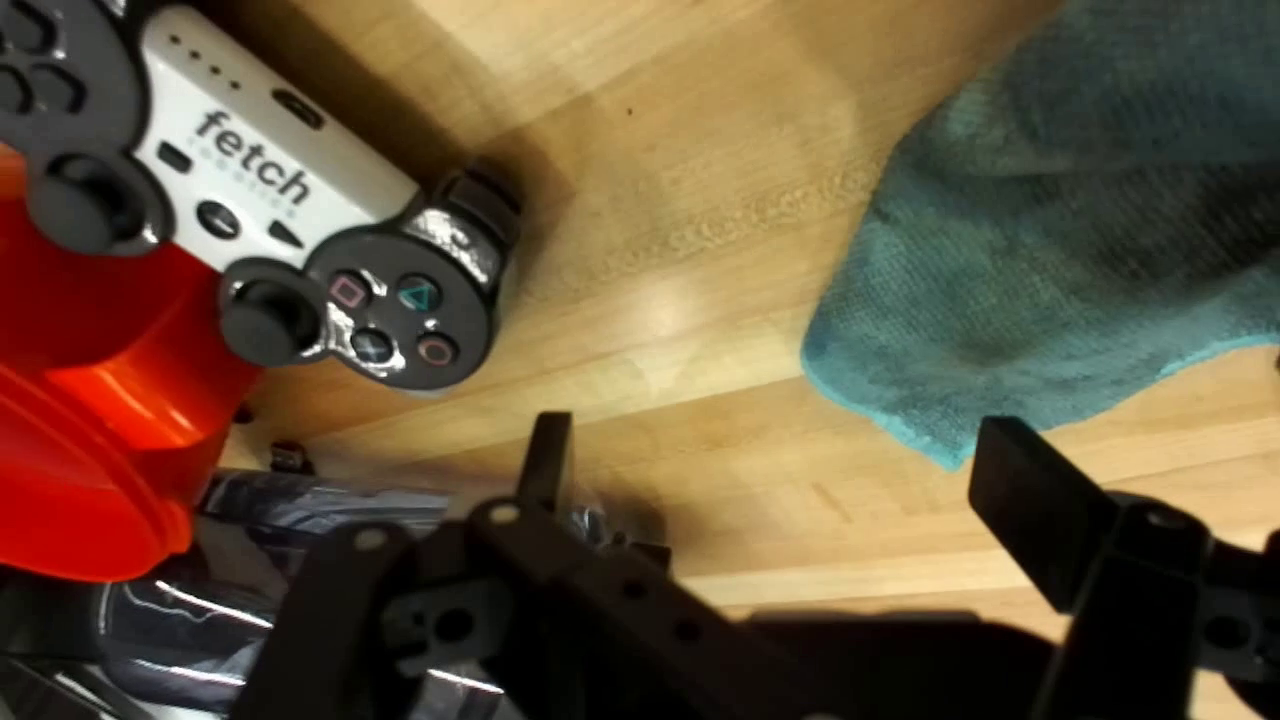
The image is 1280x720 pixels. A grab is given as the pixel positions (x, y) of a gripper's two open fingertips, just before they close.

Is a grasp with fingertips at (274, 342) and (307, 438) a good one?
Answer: No

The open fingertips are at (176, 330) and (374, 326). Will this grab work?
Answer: No

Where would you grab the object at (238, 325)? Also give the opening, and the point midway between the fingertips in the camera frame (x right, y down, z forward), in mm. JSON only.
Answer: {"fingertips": [[191, 265], [341, 371]], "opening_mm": 41, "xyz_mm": [-91, -10, 179]}

